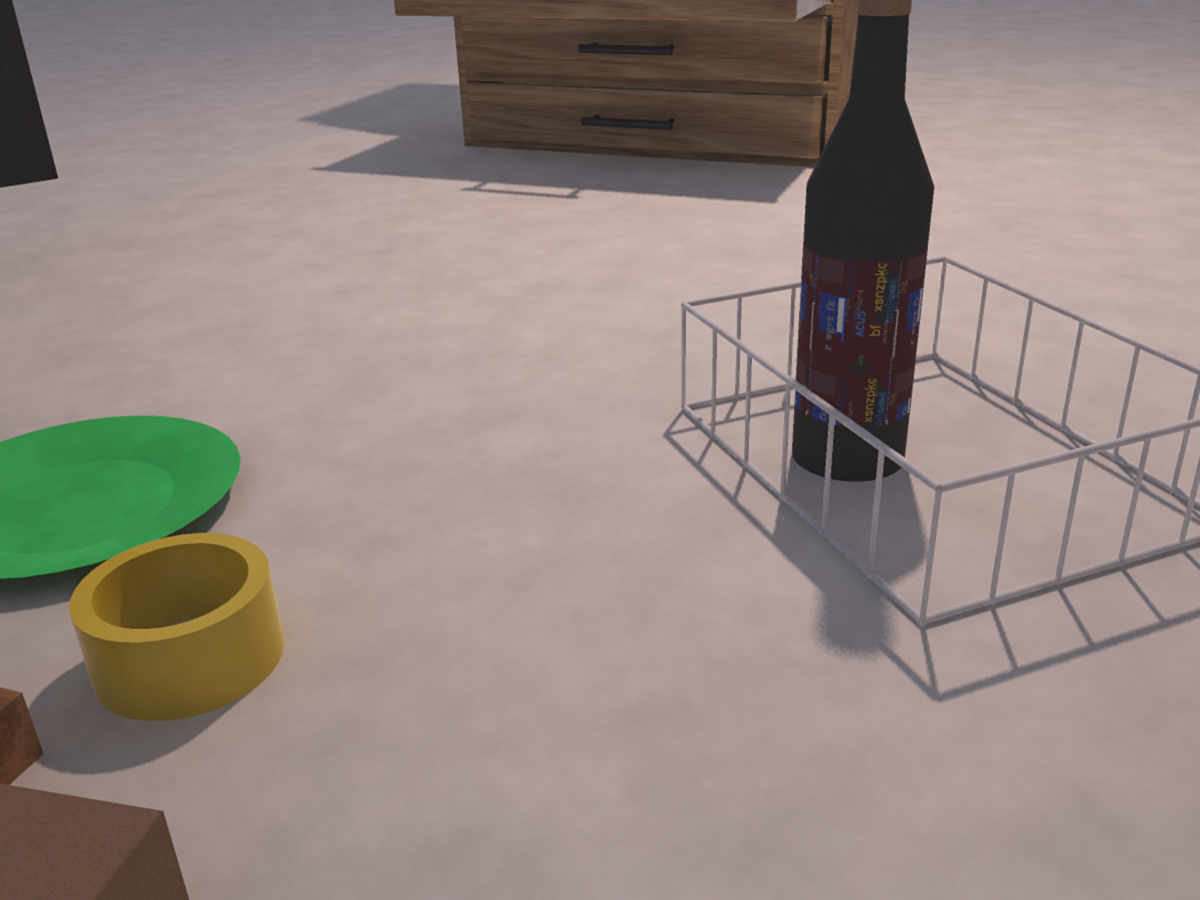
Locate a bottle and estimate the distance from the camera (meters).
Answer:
[864, 261], 0.659 meters

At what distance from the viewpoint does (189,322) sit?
3.382 feet

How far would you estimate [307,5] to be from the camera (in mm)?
3541

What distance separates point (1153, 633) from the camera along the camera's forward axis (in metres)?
0.58

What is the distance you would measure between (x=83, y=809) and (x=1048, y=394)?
2.298 feet

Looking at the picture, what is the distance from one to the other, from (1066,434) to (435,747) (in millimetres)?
502

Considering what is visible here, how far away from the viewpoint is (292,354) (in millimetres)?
953

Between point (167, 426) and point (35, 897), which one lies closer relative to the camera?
point (35, 897)

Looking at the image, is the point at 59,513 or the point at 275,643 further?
the point at 59,513

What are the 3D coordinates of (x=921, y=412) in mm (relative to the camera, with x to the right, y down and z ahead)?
(236, -28, 815)

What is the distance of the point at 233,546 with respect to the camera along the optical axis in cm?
59.2

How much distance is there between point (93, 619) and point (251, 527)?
16.9 cm

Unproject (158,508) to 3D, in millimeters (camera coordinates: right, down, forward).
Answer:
(-286, 38, 718)

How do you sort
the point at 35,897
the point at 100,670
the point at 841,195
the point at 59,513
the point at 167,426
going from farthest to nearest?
the point at 167,426
the point at 59,513
the point at 841,195
the point at 100,670
the point at 35,897

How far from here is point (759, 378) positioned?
878mm

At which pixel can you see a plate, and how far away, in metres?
(105, 488), 0.744 metres

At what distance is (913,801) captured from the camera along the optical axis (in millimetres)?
480

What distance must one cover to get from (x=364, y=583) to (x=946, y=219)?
86.7cm

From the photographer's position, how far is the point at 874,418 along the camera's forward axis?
707mm
